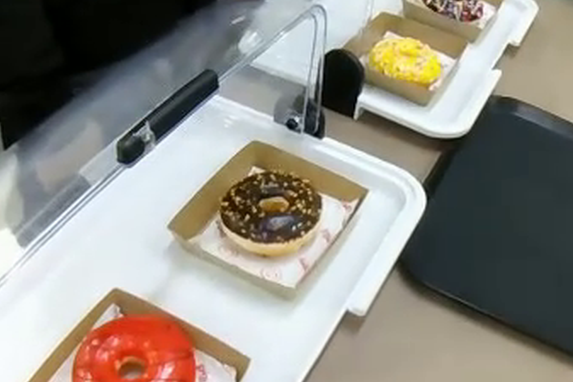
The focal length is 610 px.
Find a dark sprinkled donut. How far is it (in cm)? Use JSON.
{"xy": [272, 207], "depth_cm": 53.9}
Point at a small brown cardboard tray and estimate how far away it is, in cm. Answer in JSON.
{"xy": [192, 219], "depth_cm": 52.7}
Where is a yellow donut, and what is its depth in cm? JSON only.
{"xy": [400, 58], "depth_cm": 71.5}
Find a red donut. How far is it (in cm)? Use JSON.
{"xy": [136, 360], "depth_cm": 42.1}
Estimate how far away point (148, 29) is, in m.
0.634
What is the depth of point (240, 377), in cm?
44.7
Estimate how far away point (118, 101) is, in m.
0.407
